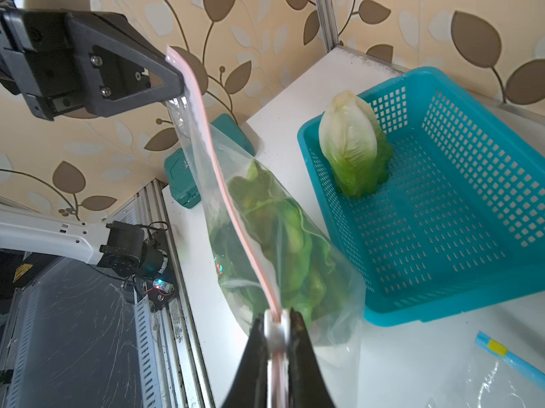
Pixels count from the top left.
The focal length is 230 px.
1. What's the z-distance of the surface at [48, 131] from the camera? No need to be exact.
0.57m
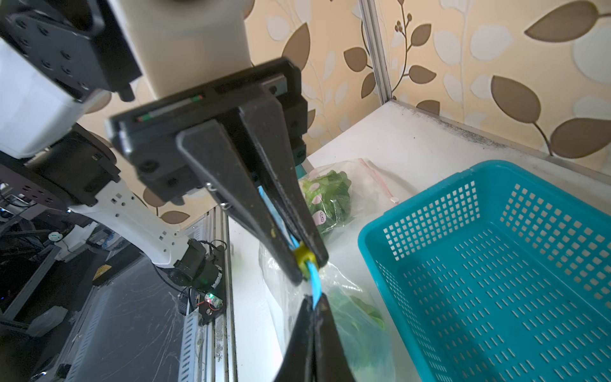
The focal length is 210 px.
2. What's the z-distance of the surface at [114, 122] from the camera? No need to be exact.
0.10m
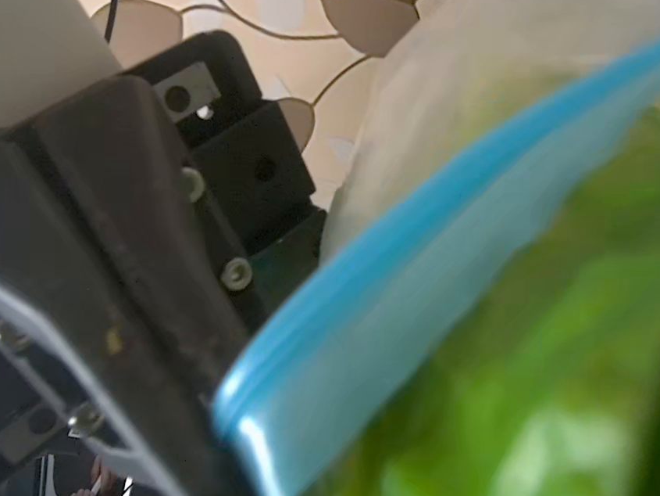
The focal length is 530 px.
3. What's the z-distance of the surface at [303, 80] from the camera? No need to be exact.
0.71m
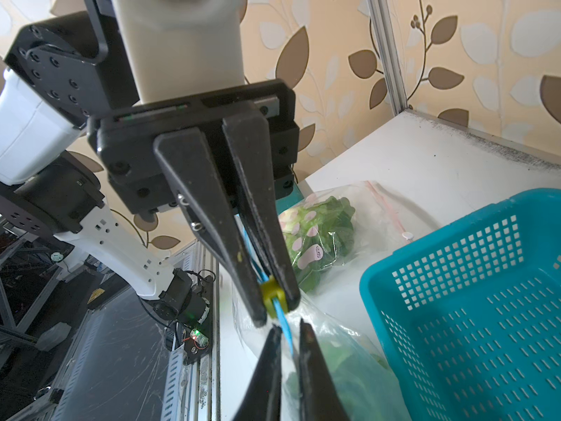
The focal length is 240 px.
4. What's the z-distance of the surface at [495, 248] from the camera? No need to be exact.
0.31m
